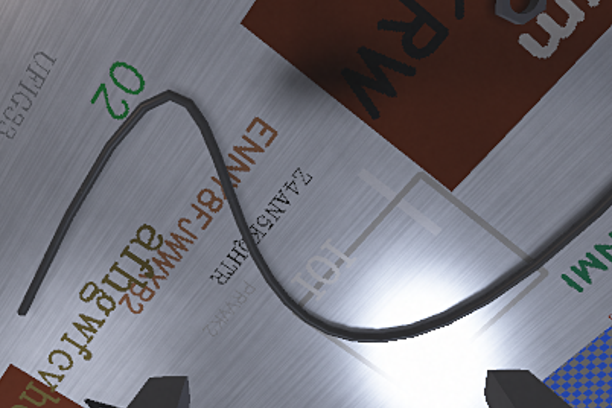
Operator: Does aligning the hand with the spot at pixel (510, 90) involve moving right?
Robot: Yes.
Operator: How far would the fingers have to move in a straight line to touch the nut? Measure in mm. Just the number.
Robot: 220
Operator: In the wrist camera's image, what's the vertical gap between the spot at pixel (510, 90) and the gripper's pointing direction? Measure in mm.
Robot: 36 up
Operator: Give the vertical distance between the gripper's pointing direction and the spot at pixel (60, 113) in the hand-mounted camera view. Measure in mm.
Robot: 21 up
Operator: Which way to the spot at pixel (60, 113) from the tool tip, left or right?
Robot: left
